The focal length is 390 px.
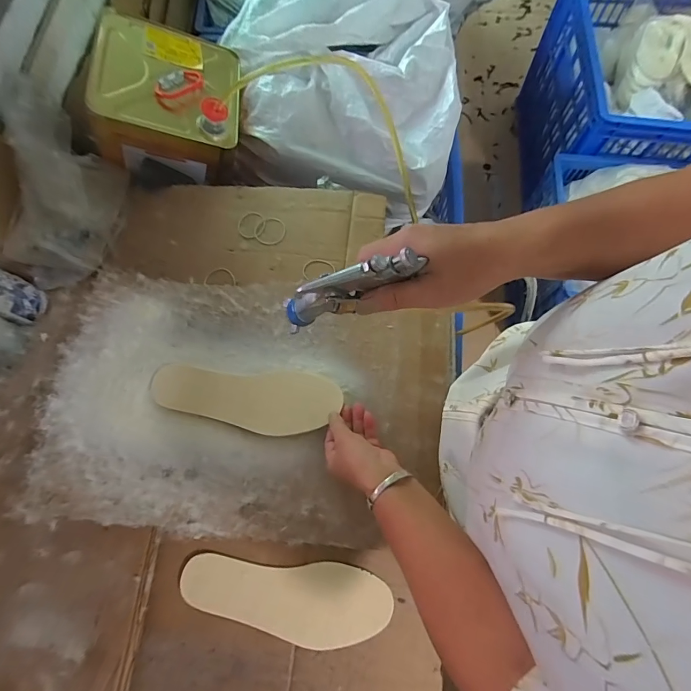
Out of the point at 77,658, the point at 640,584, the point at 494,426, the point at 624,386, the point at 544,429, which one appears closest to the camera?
the point at 640,584

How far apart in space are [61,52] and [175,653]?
111.5 cm

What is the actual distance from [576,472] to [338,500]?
0.346m

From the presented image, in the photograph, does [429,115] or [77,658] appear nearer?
[77,658]

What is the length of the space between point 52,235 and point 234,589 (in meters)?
0.629

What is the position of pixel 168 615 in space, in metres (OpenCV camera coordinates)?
(-0.221, 0.336, 0.482)

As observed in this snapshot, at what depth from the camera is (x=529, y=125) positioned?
57.57 inches

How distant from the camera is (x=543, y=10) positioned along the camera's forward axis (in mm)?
1797

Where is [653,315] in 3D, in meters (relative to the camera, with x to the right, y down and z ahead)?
(0.178, -0.018, 0.224)

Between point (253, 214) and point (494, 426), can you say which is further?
point (253, 214)

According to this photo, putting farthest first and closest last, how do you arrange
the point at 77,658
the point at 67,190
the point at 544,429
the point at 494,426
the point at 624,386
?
the point at 67,190 > the point at 77,658 > the point at 494,426 > the point at 544,429 > the point at 624,386

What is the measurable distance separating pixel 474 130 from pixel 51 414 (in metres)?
1.774

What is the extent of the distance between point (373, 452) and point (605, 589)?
0.275m

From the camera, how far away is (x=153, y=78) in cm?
67.9

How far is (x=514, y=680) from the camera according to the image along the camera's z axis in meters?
0.273

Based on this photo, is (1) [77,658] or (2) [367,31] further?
(2) [367,31]

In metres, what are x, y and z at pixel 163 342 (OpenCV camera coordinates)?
(-0.272, -0.005, 0.578)

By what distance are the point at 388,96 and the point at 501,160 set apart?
42.14 inches

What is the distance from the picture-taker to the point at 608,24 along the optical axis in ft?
4.482

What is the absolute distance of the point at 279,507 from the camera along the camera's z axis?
51.0 cm

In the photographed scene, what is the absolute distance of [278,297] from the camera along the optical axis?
0.597 meters

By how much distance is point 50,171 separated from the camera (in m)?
0.629

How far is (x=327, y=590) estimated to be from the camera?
1.598ft
